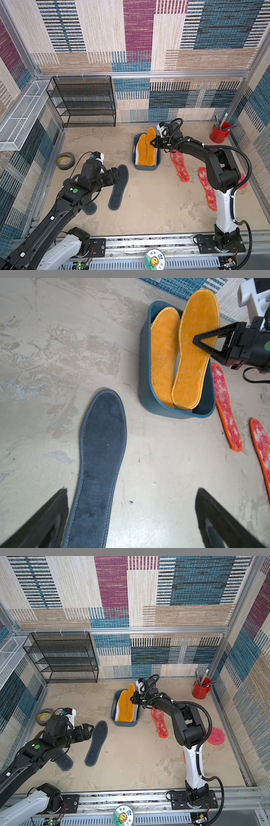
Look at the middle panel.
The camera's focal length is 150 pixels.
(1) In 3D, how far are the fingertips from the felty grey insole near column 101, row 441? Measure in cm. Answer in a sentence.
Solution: It's 17.1 cm.
